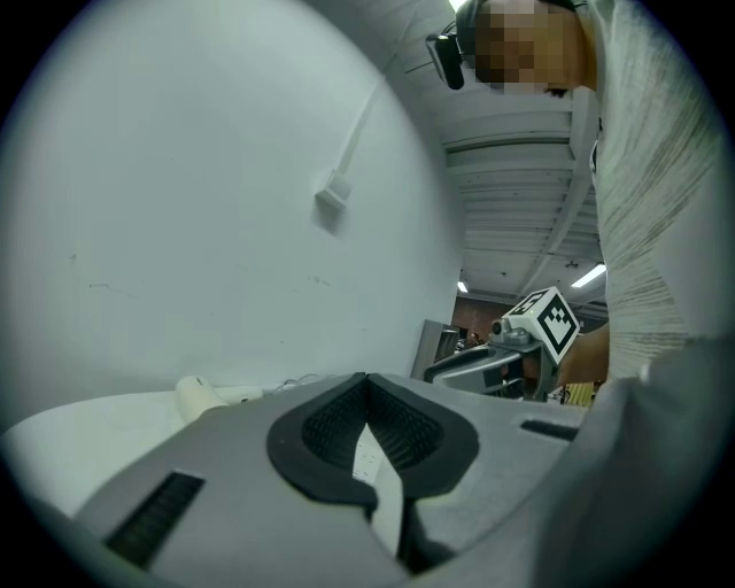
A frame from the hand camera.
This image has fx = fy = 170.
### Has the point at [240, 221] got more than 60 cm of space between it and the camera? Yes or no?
No.

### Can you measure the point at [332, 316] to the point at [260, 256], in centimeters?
28.5

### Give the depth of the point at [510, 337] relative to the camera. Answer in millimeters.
174

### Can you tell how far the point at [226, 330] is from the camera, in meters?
0.319

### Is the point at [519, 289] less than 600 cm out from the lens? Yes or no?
Yes.

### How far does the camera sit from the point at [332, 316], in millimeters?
553

